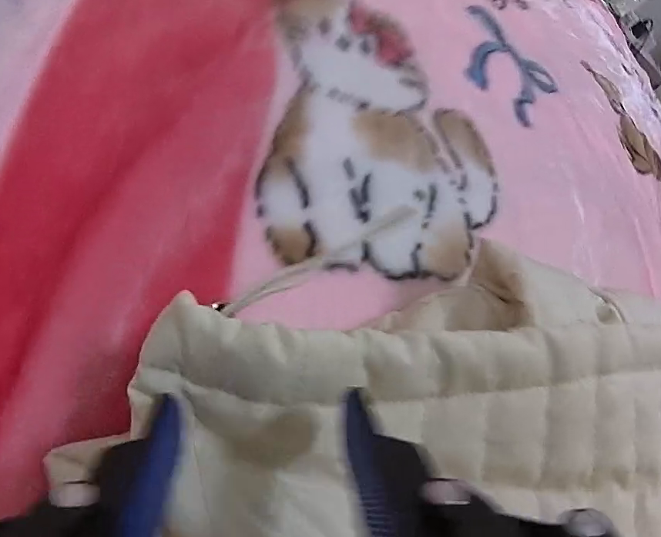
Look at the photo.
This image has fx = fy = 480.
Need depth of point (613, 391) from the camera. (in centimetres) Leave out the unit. 17.3
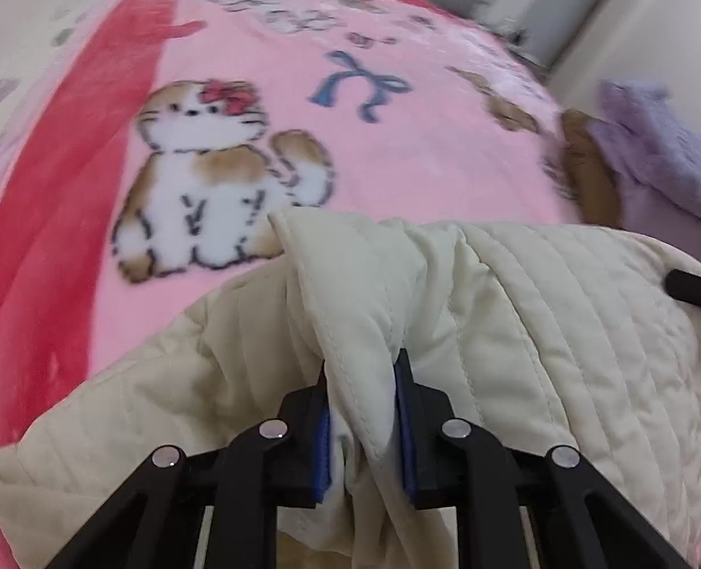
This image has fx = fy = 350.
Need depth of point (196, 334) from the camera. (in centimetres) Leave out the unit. 16.6
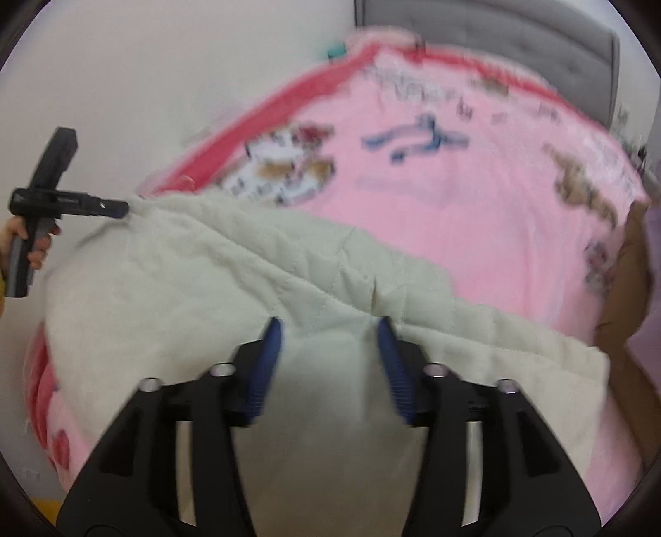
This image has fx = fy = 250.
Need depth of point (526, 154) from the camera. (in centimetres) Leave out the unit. 34.7
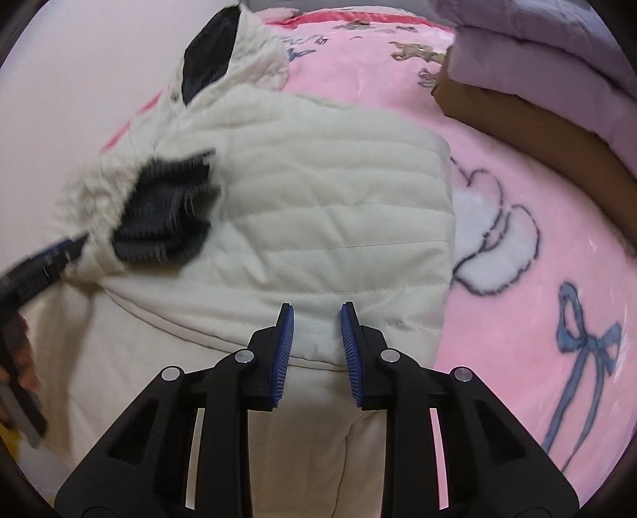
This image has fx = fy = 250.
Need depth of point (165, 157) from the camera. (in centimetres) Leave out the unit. 20.9
